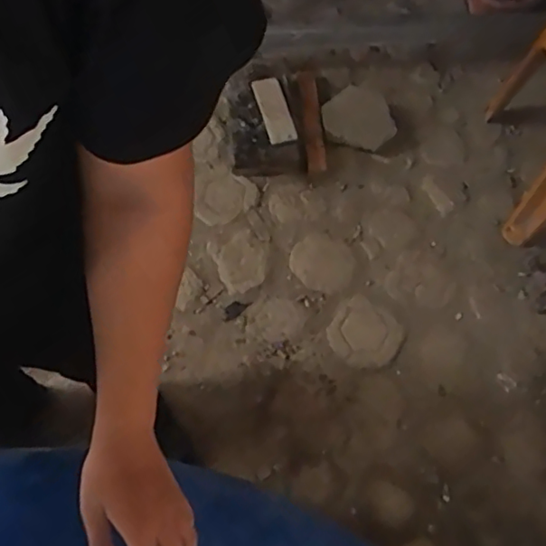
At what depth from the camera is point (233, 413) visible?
1.40 m

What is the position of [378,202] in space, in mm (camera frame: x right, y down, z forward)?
(283, -188, 1572)

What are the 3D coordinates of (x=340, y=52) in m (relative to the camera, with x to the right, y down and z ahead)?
(0.198, -0.648, 1.723)

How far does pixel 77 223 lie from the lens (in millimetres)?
1287

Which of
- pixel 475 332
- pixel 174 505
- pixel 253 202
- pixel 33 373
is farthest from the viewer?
pixel 253 202

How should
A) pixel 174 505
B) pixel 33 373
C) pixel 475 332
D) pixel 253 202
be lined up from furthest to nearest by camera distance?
pixel 253 202, pixel 475 332, pixel 33 373, pixel 174 505

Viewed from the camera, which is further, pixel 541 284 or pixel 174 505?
pixel 541 284

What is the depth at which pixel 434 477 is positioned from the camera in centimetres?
132.3

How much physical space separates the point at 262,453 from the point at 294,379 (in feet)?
0.62

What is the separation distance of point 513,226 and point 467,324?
301 millimetres

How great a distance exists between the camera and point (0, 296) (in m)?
1.28

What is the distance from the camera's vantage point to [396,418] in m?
1.37

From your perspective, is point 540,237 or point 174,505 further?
point 540,237

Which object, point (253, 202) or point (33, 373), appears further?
point (253, 202)

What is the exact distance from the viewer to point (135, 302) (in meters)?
0.50

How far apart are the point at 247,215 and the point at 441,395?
2.229ft

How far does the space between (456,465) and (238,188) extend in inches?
34.89

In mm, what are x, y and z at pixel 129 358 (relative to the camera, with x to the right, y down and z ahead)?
(-127, 76, 519)

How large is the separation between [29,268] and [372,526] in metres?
0.94

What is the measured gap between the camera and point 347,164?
1613 millimetres

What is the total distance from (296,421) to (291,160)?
0.66 m

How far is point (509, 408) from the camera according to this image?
137.0 cm

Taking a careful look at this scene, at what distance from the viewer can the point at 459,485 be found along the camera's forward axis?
1.31 meters
